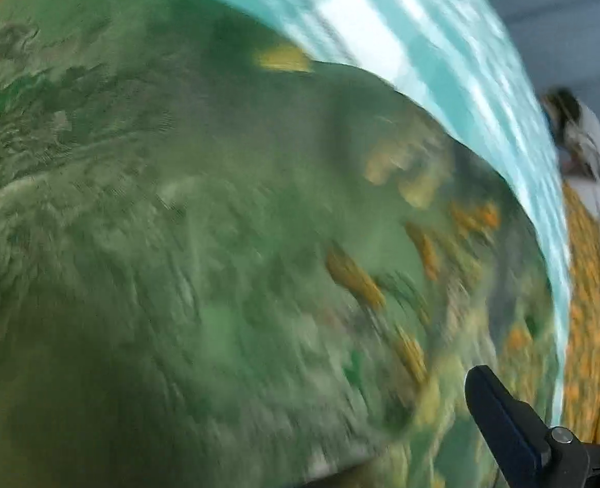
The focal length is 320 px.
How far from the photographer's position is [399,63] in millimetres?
206

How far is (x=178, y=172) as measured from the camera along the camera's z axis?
89 mm

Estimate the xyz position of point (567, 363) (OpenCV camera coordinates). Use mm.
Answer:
(805, 342, 650)

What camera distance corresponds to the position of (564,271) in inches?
28.71

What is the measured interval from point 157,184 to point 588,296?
1.369 metres

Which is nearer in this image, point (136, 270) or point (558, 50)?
point (136, 270)

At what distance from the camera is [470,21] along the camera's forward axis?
48.2 centimetres

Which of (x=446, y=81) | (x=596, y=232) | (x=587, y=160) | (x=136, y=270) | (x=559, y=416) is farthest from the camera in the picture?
(x=587, y=160)

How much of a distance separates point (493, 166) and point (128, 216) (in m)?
0.378

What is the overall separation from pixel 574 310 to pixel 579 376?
22.8 centimetres

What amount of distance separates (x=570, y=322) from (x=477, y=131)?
0.865m

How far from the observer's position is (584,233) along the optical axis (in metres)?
1.015

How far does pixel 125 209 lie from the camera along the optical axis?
77 mm

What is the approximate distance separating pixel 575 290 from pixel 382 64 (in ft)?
3.664

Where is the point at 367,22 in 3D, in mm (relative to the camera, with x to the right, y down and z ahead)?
(43, -166, 190)

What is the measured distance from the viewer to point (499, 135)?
37.5 cm

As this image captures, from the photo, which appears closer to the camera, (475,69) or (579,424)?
(475,69)

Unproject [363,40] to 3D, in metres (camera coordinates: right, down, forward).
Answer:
(0.038, -0.140, 0.181)

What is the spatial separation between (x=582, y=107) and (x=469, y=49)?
2.022 metres

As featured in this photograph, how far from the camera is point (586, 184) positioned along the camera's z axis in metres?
1.545

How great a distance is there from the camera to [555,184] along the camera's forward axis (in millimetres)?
873

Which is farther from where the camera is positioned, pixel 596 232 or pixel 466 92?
pixel 596 232

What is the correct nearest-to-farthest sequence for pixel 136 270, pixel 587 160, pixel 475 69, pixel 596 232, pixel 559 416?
pixel 136 270, pixel 475 69, pixel 559 416, pixel 596 232, pixel 587 160
